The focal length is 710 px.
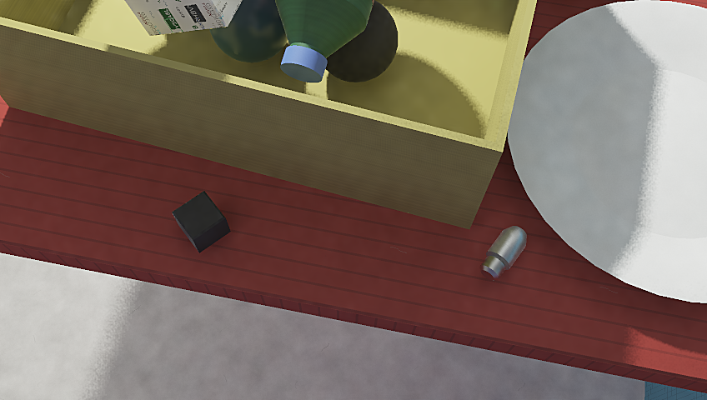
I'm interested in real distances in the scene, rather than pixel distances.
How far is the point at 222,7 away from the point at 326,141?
0.11 m

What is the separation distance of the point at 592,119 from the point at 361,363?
3.032 ft

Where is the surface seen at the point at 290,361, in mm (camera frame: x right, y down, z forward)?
(-124, 317, 1388)

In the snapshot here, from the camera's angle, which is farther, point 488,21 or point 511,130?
point 488,21

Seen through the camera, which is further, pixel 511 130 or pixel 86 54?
pixel 511 130

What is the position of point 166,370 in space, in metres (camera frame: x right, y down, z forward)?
(-0.365, 0.333, 1.377)

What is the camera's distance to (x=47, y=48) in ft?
1.53

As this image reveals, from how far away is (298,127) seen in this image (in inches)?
18.32

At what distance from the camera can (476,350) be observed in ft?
4.60

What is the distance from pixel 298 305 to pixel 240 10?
0.738 feet

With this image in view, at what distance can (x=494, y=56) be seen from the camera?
1.950 feet

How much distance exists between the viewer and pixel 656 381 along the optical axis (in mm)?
506

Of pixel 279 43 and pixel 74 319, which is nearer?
pixel 279 43

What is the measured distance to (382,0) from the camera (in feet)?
2.03

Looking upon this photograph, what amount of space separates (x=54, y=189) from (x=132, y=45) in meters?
0.14

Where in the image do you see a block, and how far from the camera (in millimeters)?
(202, 221), 499 millimeters

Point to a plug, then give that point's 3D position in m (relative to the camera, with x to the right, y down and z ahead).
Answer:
(503, 252), at (0.107, 0.038, 0.501)

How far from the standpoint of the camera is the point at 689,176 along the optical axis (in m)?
0.55

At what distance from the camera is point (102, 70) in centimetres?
47.1
